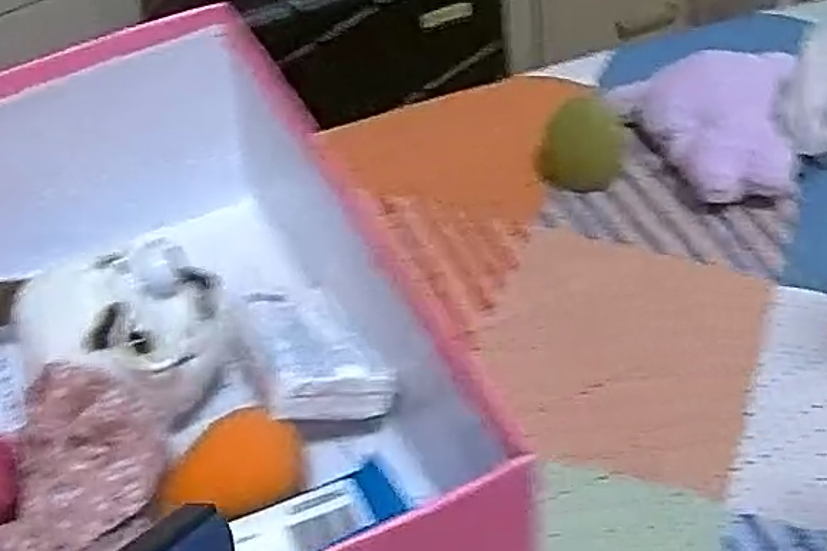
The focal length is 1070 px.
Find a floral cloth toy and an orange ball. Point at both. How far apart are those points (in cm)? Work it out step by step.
Floral cloth toy: at (83, 460), depth ≈ 34.2 cm
Orange ball: at (233, 460), depth ≈ 36.0 cm
Difference across the image ≈ 5.0 cm
Depth difference = 36.0 − 34.2 = 1.8 cm
Straight-line distance = √(difference across the image² + depth difference²) = √(5.0² + 1.8²) = 5.3 cm
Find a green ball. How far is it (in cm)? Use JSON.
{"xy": [583, 142], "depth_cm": 50.7}
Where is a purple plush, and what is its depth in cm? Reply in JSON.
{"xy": [726, 119], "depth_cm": 50.7}
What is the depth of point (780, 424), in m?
0.413
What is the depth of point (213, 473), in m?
0.357
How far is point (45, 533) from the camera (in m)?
0.332
